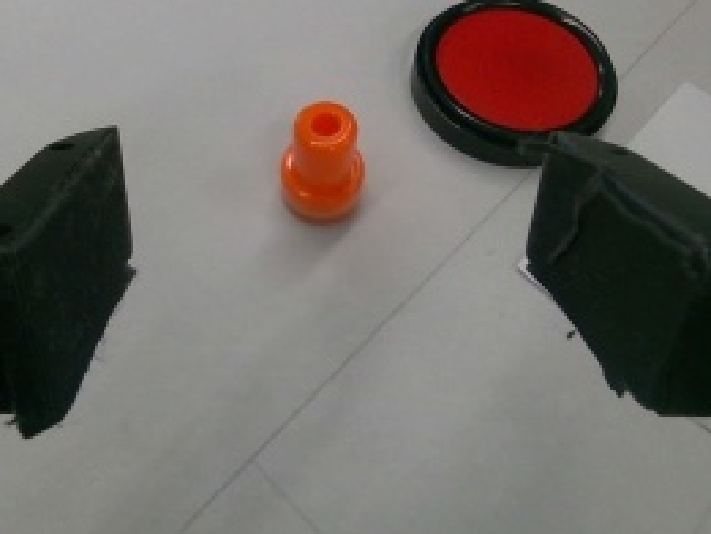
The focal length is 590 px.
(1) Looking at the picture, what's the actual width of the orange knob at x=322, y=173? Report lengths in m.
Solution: Close to 0.023 metres.
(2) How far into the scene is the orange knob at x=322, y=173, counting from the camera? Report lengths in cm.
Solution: Somewhere near 17.0 centimetres.
